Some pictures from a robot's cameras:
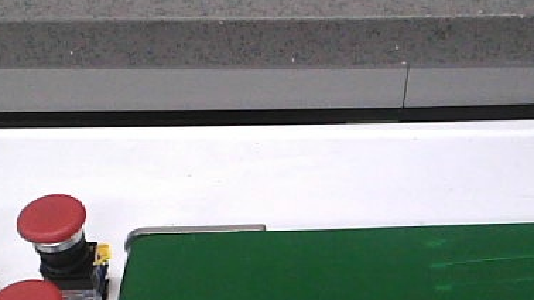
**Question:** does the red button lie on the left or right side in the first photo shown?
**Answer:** left

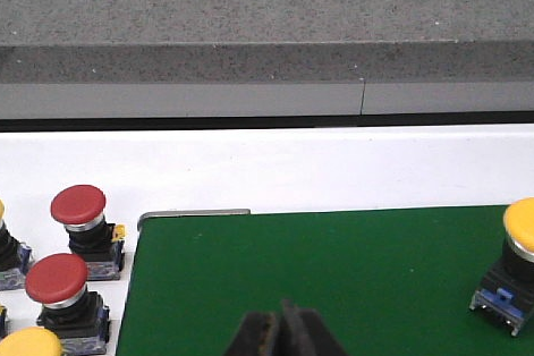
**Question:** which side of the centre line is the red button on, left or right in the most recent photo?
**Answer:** left

